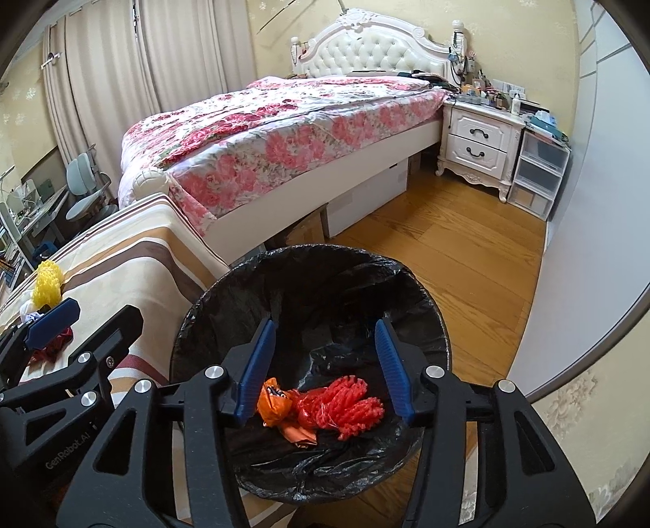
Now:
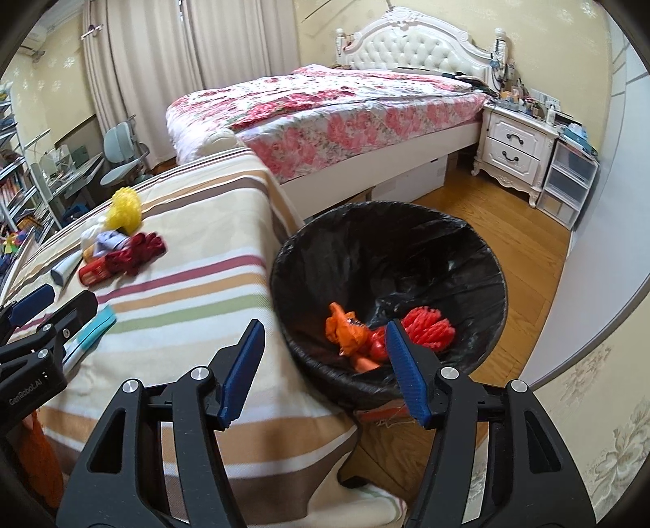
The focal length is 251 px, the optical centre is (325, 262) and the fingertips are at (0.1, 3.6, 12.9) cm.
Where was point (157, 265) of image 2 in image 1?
[66, 354]
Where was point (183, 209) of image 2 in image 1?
[90, 285]
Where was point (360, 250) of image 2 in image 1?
[282, 303]
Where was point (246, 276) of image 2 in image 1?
[121, 382]
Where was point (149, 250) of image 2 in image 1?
[59, 338]
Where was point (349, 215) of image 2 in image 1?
[262, 268]
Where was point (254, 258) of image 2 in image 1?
[130, 358]
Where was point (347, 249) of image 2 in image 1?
[266, 305]
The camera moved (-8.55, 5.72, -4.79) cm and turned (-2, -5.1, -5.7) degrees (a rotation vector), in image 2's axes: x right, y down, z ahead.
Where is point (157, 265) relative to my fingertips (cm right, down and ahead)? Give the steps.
In image 1: (66, 354)
Lens distortion: too large to triangulate
Depth by eye ~ 20.1 cm
Right of the camera ~ -16.2 cm
Down from the camera ~ 0.3 cm
Offset = (right, down, depth) - fingertips = (-16.2, 0.3, 20.1) - (0.1, 3.6, 12.9) = (-16.3, -3.3, 7.2) cm
Would closing now pinch that exact spot? no
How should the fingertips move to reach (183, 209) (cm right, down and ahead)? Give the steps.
In image 1: (90, 285)
Lens distortion: too large to triangulate
Depth by eye ~ 26.6 cm
Right of the camera ~ -17.3 cm
Down from the camera ~ -6.4 cm
Offset = (right, down, depth) - fingertips = (-17.3, -6.4, 26.6) - (0.1, 3.6, 12.9) = (-17.4, -10.0, 13.7) cm
Would closing now pinch that exact spot? no
